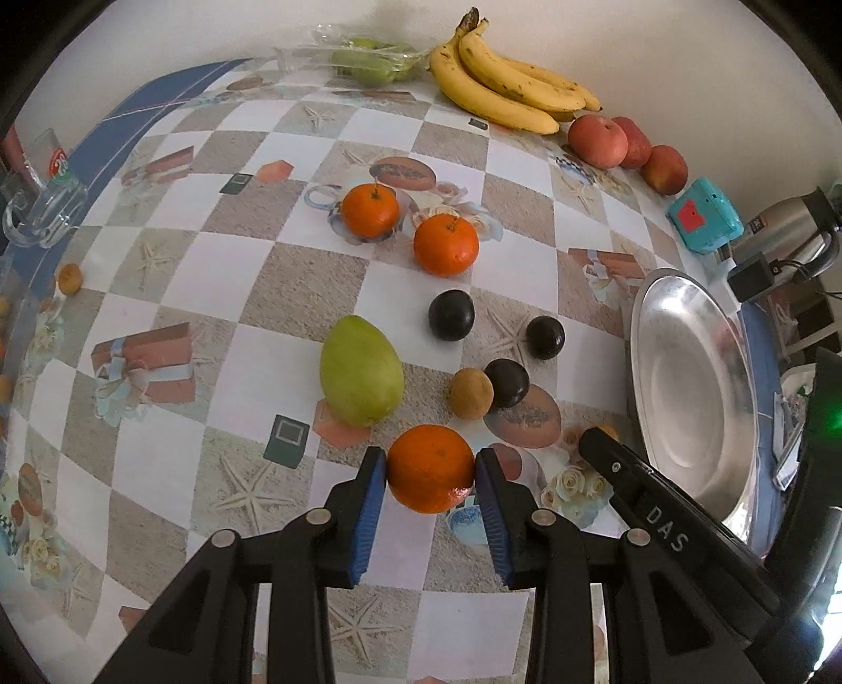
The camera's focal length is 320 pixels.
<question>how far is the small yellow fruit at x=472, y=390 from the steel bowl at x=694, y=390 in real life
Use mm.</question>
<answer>247 millimetres</answer>
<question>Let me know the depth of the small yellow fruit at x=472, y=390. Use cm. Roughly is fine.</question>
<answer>16 centimetres</answer>
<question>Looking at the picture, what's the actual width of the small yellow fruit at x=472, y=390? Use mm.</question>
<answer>23 millimetres</answer>
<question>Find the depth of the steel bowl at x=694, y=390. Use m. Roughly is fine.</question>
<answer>0.23 metres</answer>
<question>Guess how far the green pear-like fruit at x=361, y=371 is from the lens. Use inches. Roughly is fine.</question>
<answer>5 inches</answer>
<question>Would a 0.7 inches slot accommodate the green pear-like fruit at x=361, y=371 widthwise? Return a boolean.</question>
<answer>False</answer>
